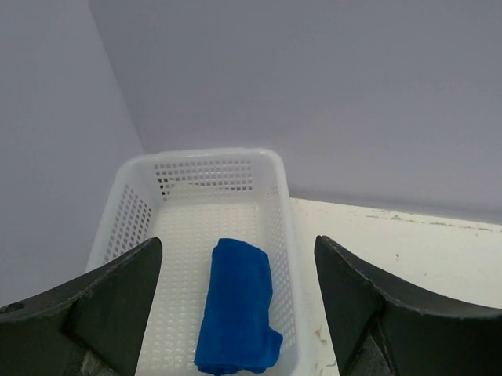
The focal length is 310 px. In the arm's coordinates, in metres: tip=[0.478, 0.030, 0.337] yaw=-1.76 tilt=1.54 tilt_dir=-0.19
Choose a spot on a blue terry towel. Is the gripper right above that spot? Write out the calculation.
Blue terry towel: pixel (238, 341)
Going straight down, the gripper lands at: (257, 356)
Offset right in the picture ≈ -0.023 m
Offset up in the picture ≈ 0.018 m
Picture right, in the arm's axes = (cos(yaw), sin(yaw)) = (cos(-1.76), sin(-1.76)) = (-0.188, -0.982)
Picture up, in the arm's axes = (-sin(yaw), cos(yaw)) = (0.982, -0.188)
Move = offset right * picture right + offset up * picture up = -0.023 * (-0.188, -0.982) + 0.018 * (0.982, -0.188) = (0.022, 0.019) m
New position = tip + move = (0.478, 0.030) + (0.022, 0.019) = (0.500, 0.049) m
Length of the move = sqrt(0.022^2 + 0.019^2) = 0.029 m
Lined up (within 0.02 m)? 0.029 >= 0.02, so no
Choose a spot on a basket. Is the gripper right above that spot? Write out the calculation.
Basket: pixel (189, 199)
Going straight down, the gripper lands at: (257, 356)
Offset right in the picture ≈ -0.125 m
Offset up in the picture ≈ 0.279 m
Picture right, in the arm's axes = (cos(yaw), sin(yaw)) = (cos(-1.76), sin(-1.76)) = (-0.188, -0.982)
Picture up, in the arm's axes = (-sin(yaw), cos(yaw)) = (0.982, -0.188)
Move = offset right * picture right + offset up * picture up = -0.125 * (-0.188, -0.982) + 0.279 * (0.982, -0.188) = (0.297, 0.070) m
New position = tip + move = (0.478, 0.030) + (0.297, 0.070) = (0.775, 0.100) m
Length of the move = sqrt(0.297^2 + 0.070^2) = 0.305 m
Lined up (within 0.02 m)? 0.305 >= 0.02, so no
